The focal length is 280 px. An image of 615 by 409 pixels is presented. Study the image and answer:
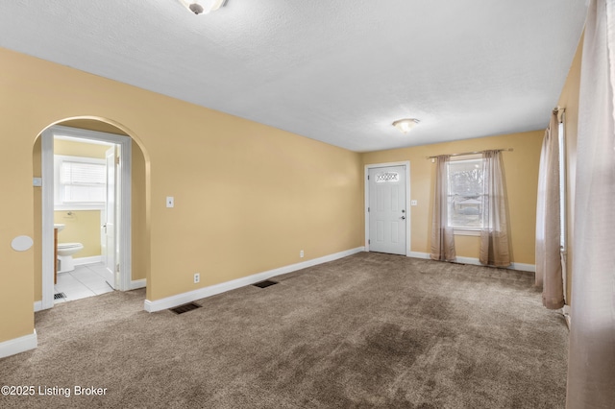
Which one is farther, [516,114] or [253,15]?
[516,114]

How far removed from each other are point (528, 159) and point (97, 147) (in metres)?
8.58

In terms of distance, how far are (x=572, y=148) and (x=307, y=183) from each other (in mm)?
3812

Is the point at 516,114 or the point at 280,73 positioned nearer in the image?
the point at 280,73

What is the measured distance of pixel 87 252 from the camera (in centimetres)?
571

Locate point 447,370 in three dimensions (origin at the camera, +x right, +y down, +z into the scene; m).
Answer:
(1.05, 1.25, 2.08)

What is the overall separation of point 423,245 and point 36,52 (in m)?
6.58

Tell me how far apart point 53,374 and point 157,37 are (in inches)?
104

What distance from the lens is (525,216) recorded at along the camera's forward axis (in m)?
5.02

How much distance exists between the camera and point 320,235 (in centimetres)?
577

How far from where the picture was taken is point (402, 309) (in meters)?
3.26

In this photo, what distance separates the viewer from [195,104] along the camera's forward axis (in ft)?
11.9

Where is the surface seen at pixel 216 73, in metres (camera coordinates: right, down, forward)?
(-0.91, -1.32, 2.77)

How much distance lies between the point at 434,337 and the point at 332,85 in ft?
9.07

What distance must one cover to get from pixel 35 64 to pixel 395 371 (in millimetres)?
3980

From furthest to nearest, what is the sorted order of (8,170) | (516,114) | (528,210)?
(528,210)
(516,114)
(8,170)

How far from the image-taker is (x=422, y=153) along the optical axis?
6121 mm

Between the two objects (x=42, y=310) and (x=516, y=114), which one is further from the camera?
(x=516, y=114)

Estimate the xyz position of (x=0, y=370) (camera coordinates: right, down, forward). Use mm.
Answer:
(-2306, 1245, 2076)

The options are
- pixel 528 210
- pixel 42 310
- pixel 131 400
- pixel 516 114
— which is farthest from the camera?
pixel 528 210

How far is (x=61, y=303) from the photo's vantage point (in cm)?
343

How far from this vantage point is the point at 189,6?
1.69 m

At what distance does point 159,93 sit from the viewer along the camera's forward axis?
328cm
